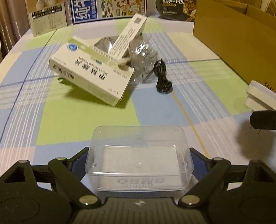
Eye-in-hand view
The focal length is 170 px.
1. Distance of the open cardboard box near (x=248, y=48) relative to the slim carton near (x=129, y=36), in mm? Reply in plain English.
The distance of the slim carton near (x=129, y=36) from the open cardboard box near (x=248, y=48) is about 238 mm.
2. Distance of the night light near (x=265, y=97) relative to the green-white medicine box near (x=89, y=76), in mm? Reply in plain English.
The distance of the green-white medicine box near (x=89, y=76) from the night light near (x=265, y=97) is about 225 mm.
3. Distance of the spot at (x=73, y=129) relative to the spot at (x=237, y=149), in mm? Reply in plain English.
The distance of the spot at (x=237, y=149) from the spot at (x=73, y=129) is about 229 mm.
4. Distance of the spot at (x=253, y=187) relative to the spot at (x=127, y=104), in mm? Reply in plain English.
The distance of the spot at (x=127, y=104) from the spot at (x=253, y=187) is about 227 mm.
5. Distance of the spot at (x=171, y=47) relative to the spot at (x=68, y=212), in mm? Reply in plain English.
The distance of the spot at (x=68, y=212) from the spot at (x=171, y=47) is about 432 mm.
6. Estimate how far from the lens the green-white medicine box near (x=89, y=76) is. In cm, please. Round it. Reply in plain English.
From the lens, the green-white medicine box near (x=89, y=76) is about 24 cm away.
